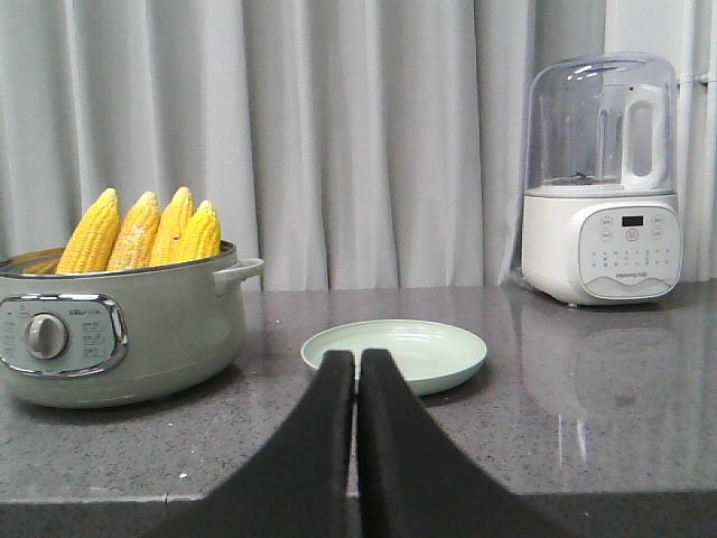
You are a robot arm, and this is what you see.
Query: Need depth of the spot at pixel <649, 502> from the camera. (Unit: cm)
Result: 38.2 cm.
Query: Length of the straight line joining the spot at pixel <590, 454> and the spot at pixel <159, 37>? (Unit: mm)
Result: 889 mm.
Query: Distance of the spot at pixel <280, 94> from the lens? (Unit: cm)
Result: 97.6 cm.
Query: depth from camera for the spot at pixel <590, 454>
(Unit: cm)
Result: 42.8 cm.
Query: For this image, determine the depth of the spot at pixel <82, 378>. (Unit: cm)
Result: 49.0 cm.
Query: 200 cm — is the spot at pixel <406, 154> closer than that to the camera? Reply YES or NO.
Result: YES.
